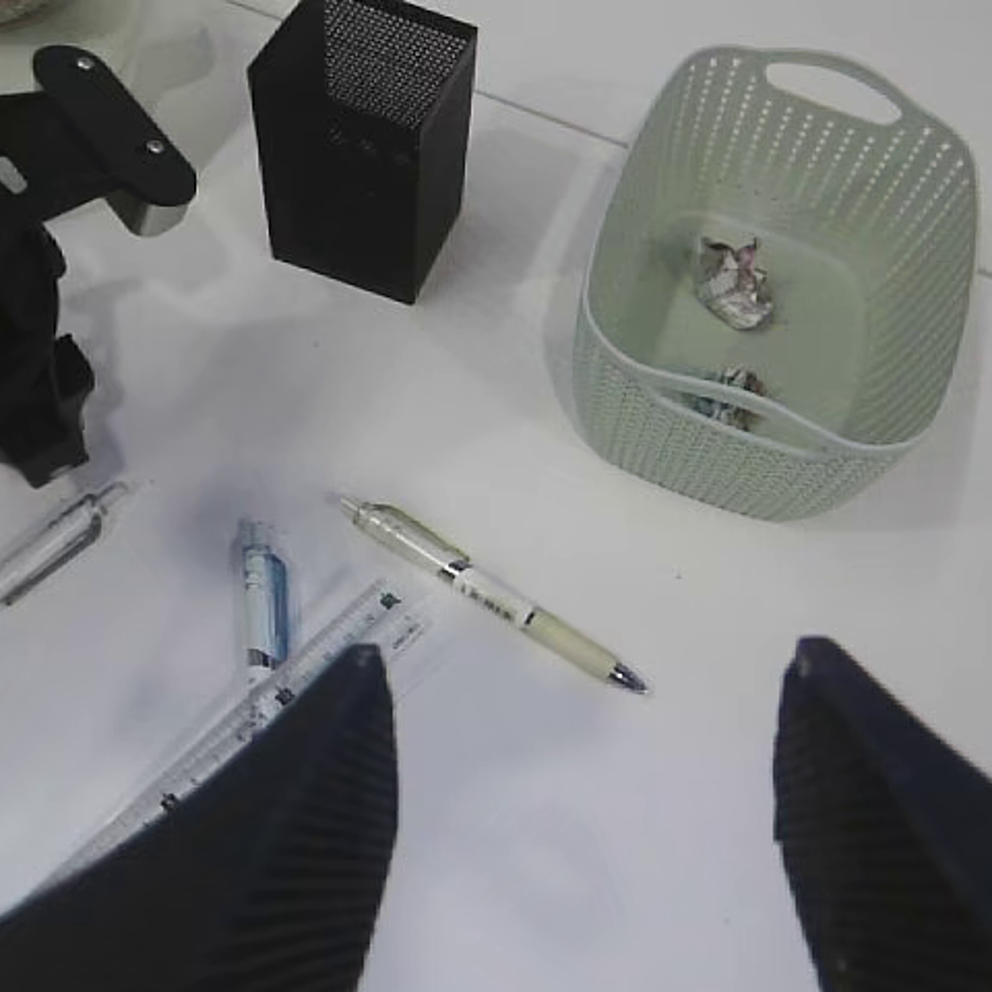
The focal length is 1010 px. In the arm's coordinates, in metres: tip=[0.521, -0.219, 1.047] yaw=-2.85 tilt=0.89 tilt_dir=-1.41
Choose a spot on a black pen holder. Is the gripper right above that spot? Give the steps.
Black pen holder: at (362, 83)
Going straight down, the gripper lands at: (448, 858)
Offset right in the image ≈ -0.056 m
Offset up in the image ≈ 0.332 m
Image right, in the arm's axes = (cos(yaw), sin(yaw)) = (cos(-2.85), sin(-2.85)) = (-0.958, -0.287)
Image up, in the arm's axes = (-sin(yaw), cos(yaw)) = (0.287, -0.958)
Move = offset right × image right + offset up × image up = -0.056 × (-0.958, -0.287) + 0.332 × (0.287, -0.958) = (0.149, -0.302) m
Target = tip + move = (0.521, -0.219) + (0.149, -0.302) = (0.670, -0.521) m
Distance to move = √(0.149² + (-0.302)²) = 0.337 m
Lined up (within 0.02 m)? 0.337 ≥ 0.02, so no
